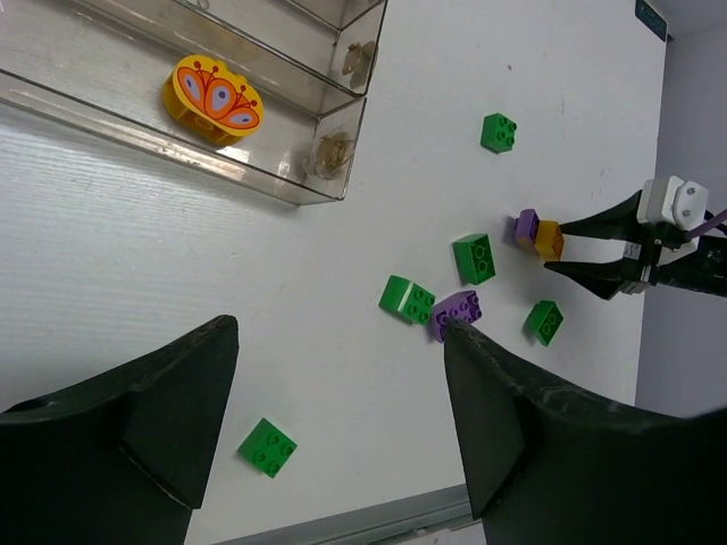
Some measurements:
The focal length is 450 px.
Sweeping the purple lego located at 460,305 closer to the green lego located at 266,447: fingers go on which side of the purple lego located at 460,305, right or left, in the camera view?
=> Right
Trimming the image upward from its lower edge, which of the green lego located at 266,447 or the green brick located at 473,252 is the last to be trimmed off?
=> The green brick
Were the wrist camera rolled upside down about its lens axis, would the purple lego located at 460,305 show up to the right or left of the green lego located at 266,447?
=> Left
